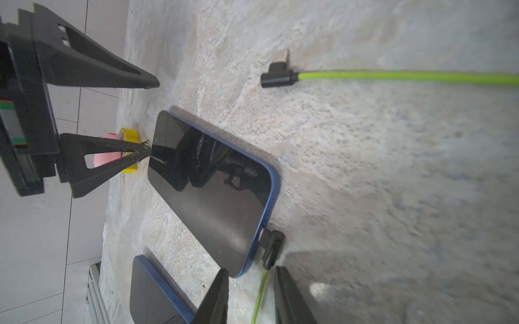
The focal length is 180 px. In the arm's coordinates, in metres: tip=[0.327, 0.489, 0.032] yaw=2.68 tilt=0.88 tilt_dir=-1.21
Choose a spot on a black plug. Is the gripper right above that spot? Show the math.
Black plug: pixel (270, 246)
Where the gripper would land: (260, 277)
Offset right in the picture ≈ 0.003 m
Offset up in the picture ≈ 0.014 m
Picture right, in the arm's axes = (cos(yaw), sin(yaw)) = (cos(2.68), sin(2.68)) = (-0.895, 0.445)
Picture up, in the arm's axes = (-sin(yaw), cos(yaw)) = (-0.445, -0.895)
Move = offset right × picture right + offset up × picture up = 0.003 × (-0.895, 0.445) + 0.014 × (-0.445, -0.895) = (-0.009, -0.011) m
Goal = tip + move = (0.327, 0.489) + (-0.009, -0.011) = (0.318, 0.478) m
Distance to move = √((-0.009)² + (-0.011)²) = 0.014 m
Lined up (within 0.02 m)? 0.014 < 0.02, so yes
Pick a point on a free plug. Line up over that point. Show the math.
Free plug: pixel (277, 76)
Where the gripper would land: (260, 277)
Offset right in the picture ≈ 0.011 m
Offset up in the picture ≈ 0.098 m
Picture right, in the arm's axes = (cos(yaw), sin(yaw)) = (cos(2.68), sin(2.68)) = (-0.895, 0.445)
Picture up, in the arm's axes = (-sin(yaw), cos(yaw)) = (-0.445, -0.895)
Move = offset right × picture right + offset up × picture up = 0.011 × (-0.895, 0.445) + 0.098 × (-0.445, -0.895) = (-0.053, -0.083) m
Goal = tip + move = (0.327, 0.489) + (-0.053, -0.083) = (0.274, 0.406) m
Distance to move = √((-0.053)² + (-0.083)²) = 0.098 m
Lined up before moving (within 0.02 m)? 0.098 ≥ 0.02, so no
